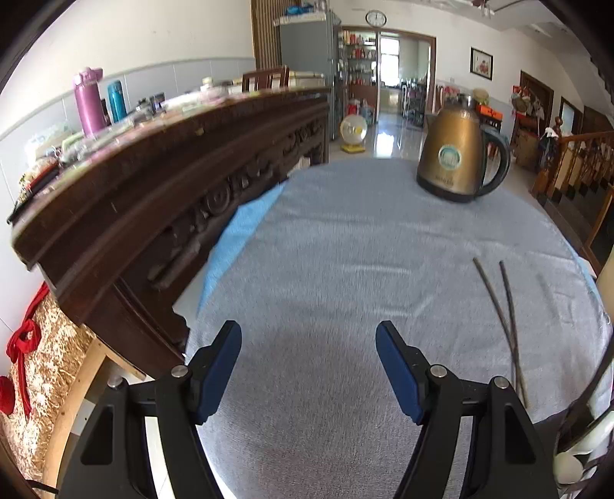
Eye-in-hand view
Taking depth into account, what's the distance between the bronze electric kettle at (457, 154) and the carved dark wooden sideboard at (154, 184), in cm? About 52.7 centimeters, straight-line.
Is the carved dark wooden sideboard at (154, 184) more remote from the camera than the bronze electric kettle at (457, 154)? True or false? False
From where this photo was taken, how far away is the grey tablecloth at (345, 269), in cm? 30.9 centimeters, roughly.
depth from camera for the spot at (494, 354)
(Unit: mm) Depth: 198 millimeters.
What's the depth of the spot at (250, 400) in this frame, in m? 0.190 meters from the camera.
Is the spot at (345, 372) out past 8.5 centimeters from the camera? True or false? True
